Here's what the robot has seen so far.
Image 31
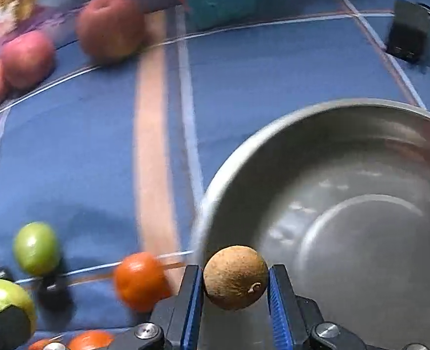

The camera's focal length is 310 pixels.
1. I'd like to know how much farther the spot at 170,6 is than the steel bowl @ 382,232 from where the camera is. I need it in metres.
Subtracting the depth of the steel bowl @ 382,232 from that of the spot at 170,6 gives 0.171 m.
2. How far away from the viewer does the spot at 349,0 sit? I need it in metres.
Seen from the camera, the spot at 349,0 lies at a depth of 0.299 m.
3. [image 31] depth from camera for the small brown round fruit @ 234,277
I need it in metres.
Measured from the camera, the small brown round fruit @ 234,277 is 0.105 m away.
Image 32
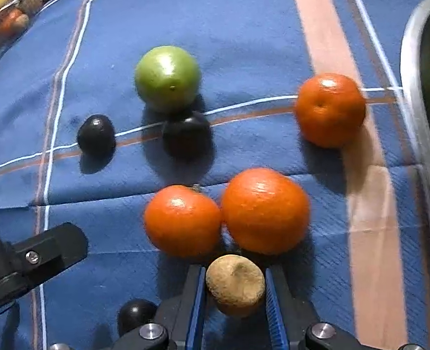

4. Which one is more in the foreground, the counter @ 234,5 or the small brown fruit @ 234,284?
Between the counter @ 234,5 and the small brown fruit @ 234,284, the one that comes first in depth is the small brown fruit.
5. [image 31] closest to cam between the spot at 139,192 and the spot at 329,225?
Comparing how far the spot at 139,192 and the spot at 329,225 are from the camera, the nearer is the spot at 329,225.
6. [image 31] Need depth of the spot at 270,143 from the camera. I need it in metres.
In camera coordinates, the spot at 270,143 has a depth of 0.188 m.
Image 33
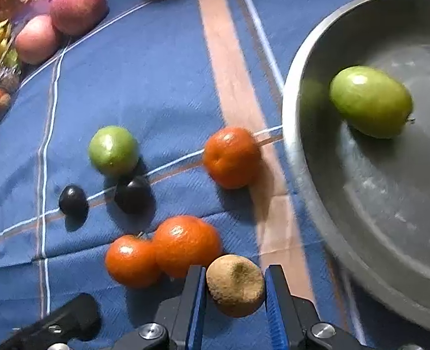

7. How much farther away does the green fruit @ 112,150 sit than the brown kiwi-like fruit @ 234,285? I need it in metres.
Seen from the camera, the green fruit @ 112,150 lies further off than the brown kiwi-like fruit @ 234,285 by about 0.081 m.
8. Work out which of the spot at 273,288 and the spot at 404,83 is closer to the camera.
Of the spot at 273,288 and the spot at 404,83, the one in front from the camera's view is the spot at 273,288.
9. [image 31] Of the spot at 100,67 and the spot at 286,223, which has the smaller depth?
In the comparison between the spot at 100,67 and the spot at 286,223, the closer to the camera is the spot at 286,223.
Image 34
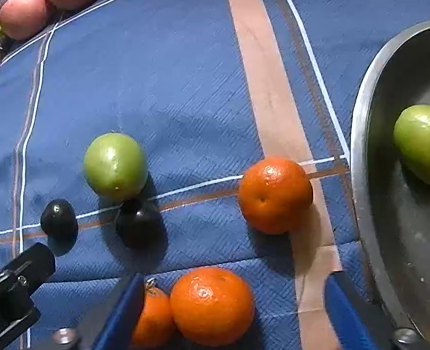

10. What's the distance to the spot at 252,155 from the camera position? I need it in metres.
As far as I can tell, the spot at 252,155 is 0.170 m from the camera.
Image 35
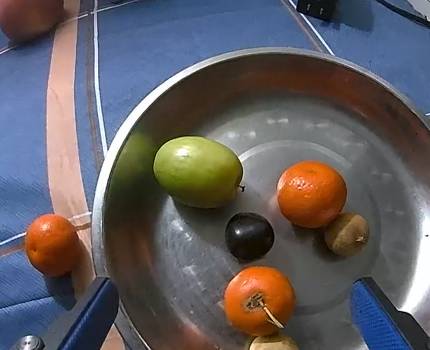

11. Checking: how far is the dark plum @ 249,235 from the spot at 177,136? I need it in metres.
The real-world distance between the dark plum @ 249,235 and the spot at 177,136 is approximately 0.080 m.
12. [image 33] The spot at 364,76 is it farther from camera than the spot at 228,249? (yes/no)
no
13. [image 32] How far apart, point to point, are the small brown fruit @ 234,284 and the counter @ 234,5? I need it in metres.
Between the small brown fruit @ 234,284 and the counter @ 234,5, the distance is 0.187 m.
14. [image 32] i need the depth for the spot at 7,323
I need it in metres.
In camera coordinates, the spot at 7,323 has a depth of 0.173 m.
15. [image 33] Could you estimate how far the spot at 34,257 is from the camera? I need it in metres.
Measured from the camera, the spot at 34,257 is 0.241 m away.
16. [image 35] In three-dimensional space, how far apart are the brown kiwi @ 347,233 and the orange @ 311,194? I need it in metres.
A straight line from the brown kiwi @ 347,233 to the orange @ 311,194 would be 0.031 m long.
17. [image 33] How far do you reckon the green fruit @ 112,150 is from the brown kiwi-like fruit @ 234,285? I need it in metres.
The distance of the green fruit @ 112,150 from the brown kiwi-like fruit @ 234,285 is about 0.126 m.
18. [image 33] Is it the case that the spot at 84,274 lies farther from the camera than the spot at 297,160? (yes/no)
yes
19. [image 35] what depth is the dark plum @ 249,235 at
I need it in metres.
In camera coordinates, the dark plum @ 249,235 has a depth of 0.157 m.
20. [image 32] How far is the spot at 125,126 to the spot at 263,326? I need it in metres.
The distance separating the spot at 125,126 and the spot at 263,326 is roughly 0.145 m.
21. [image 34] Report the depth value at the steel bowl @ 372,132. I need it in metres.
Relative to the camera, the steel bowl @ 372,132 sits at a depth of 0.131 m.
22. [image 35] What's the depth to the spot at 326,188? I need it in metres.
Seen from the camera, the spot at 326,188 lies at a depth of 0.153 m.
